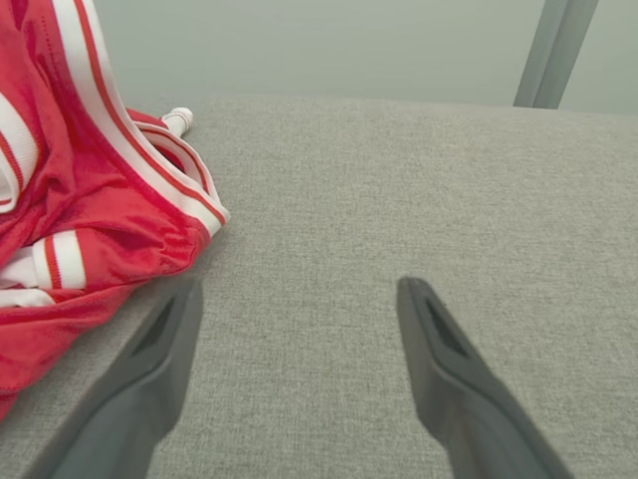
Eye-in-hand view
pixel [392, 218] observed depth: 275 millimetres
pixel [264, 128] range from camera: 366 millimetres
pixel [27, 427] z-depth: 168 millimetres
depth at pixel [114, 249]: 197 millimetres
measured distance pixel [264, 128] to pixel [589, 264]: 231 millimetres
